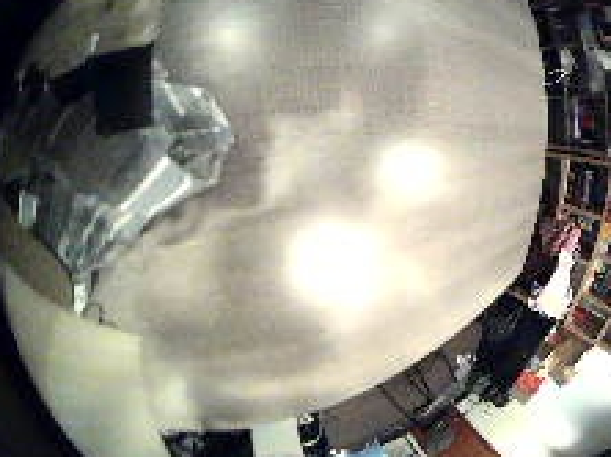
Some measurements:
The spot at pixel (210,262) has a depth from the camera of 16.1 cm.
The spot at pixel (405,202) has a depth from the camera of 16.4 cm.
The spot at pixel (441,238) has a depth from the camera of 18.3 cm.
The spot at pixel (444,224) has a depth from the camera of 17.8 cm.
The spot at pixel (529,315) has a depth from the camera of 119.3 cm.
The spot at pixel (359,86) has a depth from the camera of 12.6 cm.
